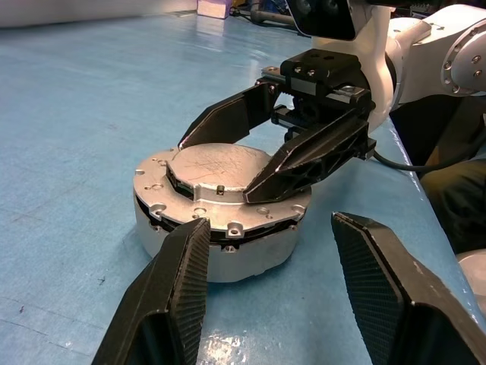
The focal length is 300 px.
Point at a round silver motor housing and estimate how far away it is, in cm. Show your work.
Location: (201, 180)
Endpoints: (135, 212), (304, 212)
Apparent size = 304 - 135 = 169 px
Physical size ≈ 7.7 cm
Distance = focal length * physical size / apparent size = 300 * 7.7 / 169 = 13.7 cm
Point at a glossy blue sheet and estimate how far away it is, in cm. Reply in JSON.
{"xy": [99, 95], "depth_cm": 32.2}
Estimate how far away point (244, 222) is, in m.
0.124
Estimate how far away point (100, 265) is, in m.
0.148
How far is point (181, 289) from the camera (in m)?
0.069
